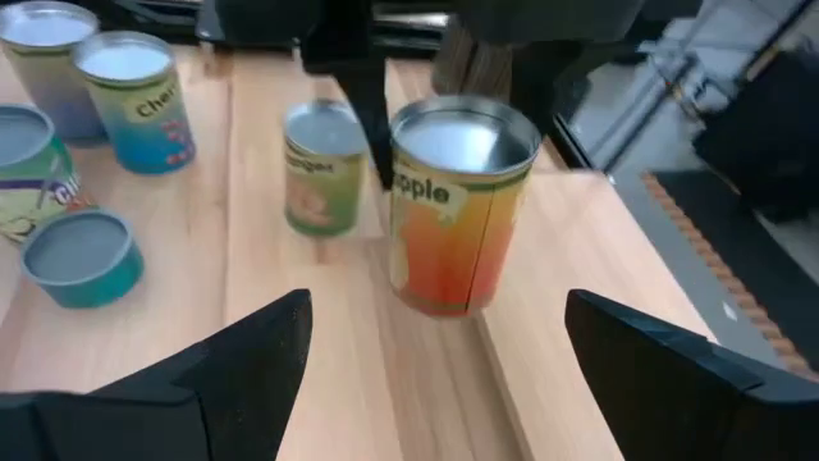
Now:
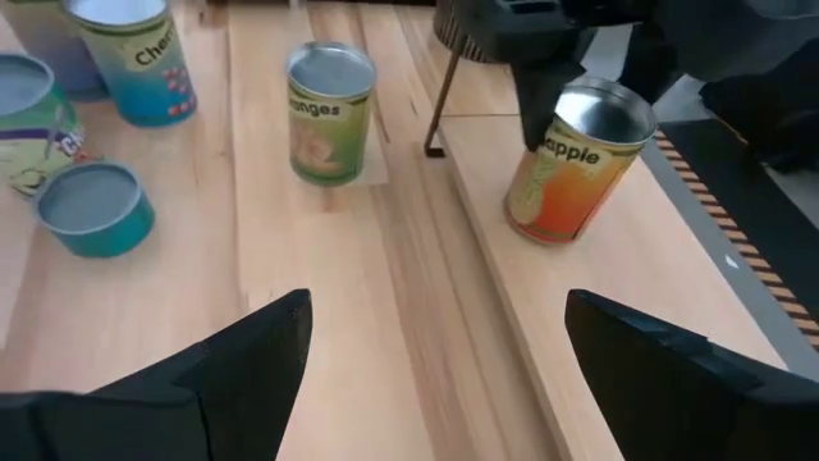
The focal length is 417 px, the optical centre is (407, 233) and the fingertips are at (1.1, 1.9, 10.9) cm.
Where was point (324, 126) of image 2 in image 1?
[318, 181]
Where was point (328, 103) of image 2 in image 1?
[322, 160]
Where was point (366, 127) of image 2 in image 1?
[360, 184]
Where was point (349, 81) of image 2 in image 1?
[343, 141]
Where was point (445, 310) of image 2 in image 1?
[434, 370]
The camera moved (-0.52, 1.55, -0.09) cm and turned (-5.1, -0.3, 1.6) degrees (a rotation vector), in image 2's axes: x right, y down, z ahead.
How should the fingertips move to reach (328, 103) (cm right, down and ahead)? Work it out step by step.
Match in image 1: (322, 160)
Lens distortion: small
Corrected for the turn = (322, 160) rotated by (5.1, 0.3, -1.6) degrees = (320, 124)
Disparity in y = 124 - 103 = 21 px
Pixels from centre = 124 - 233 = -109 px
Depth = (focal length * move down - pixels from centre * move ahead) / disparity = (417 * 1.55 - (-109) * (-0.09)) / 21 = (646.35 - 9.81) / 21 = 636.54 / 21 = 30.3 cm
Right of the camera = (x - centre x) * depth / focal length = (328 - 407) * 30.3 / 417 = -5.7 cm
Down from the camera = (y - centre y) * depth / focal length = (103 - 233) * 30.3 / 417 = -9.4 cm
Offset = (right, down, depth) - fingertips = (-5.7, -9.4, 30.3) - (1.1, 1.9, 10.9) = (-6.8, -11.3, 19.4) cm
Would the fingertips close on that exact spot? no
